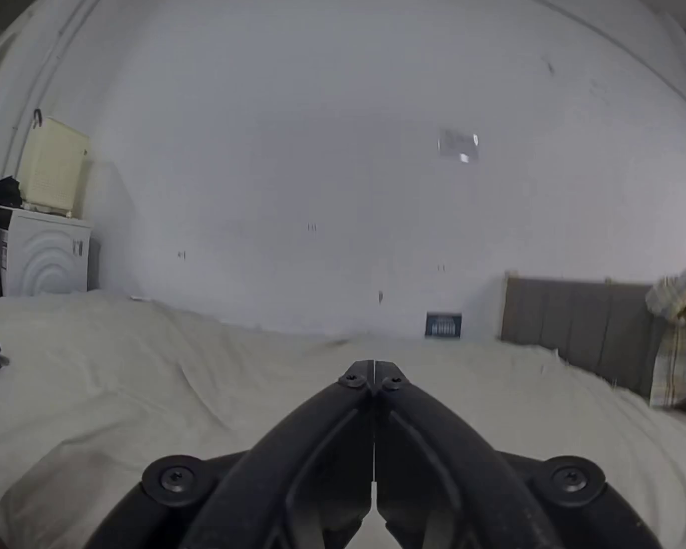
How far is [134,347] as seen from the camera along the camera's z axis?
2.087ft

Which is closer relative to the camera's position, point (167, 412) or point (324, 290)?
point (167, 412)

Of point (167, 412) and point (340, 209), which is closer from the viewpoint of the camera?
point (167, 412)

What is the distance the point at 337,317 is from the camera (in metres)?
1.277

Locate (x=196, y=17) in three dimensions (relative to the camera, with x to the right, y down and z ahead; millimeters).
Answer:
(-1081, -1686, 1223)

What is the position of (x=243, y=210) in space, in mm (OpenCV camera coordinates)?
(-472, -290, 1266)

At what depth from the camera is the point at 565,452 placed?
32.9cm

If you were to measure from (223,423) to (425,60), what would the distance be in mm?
1784

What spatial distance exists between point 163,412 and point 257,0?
2.183 metres

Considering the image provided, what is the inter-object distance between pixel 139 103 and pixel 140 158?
1.342 ft

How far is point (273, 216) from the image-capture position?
1266 millimetres

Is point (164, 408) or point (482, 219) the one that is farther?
point (482, 219)

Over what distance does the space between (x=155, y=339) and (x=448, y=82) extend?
1.764 metres

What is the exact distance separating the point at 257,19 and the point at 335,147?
1089 mm

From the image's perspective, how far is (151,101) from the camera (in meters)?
1.252

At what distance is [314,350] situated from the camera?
0.921 metres

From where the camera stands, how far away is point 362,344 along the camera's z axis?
1.059m

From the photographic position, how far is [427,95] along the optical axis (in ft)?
4.072

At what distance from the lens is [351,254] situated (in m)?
1.271

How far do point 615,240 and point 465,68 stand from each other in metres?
1.478

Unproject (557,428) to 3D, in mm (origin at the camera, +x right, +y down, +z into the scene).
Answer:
(407, 325, 404)
